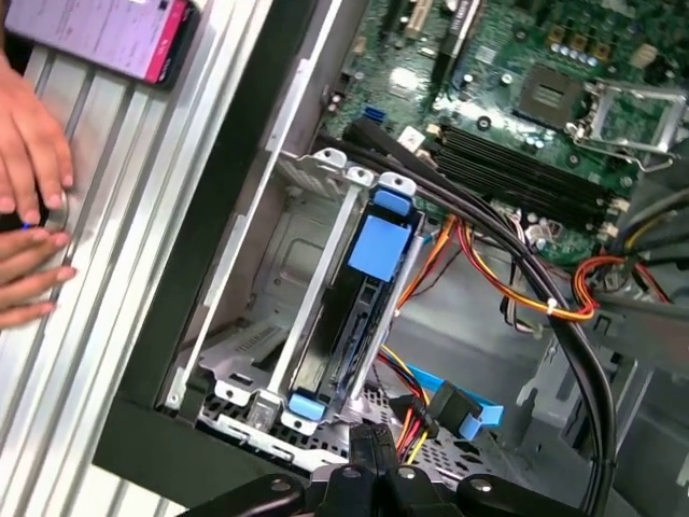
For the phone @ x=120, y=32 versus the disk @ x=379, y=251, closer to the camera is the disk.
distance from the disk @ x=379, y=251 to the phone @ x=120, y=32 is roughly 31.9 cm
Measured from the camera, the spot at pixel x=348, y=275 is 20.4 cm away.
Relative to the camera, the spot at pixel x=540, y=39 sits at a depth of 32.8 cm.
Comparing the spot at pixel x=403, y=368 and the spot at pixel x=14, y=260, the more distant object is the spot at pixel x=14, y=260.
